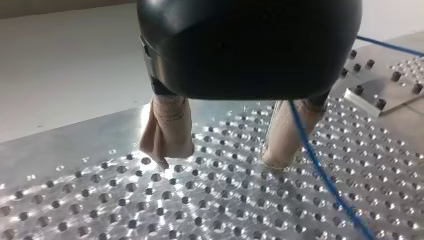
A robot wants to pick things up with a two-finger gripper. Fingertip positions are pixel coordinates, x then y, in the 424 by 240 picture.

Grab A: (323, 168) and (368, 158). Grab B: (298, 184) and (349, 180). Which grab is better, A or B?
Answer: B

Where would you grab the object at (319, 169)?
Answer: [[306, 179], [335, 176]]

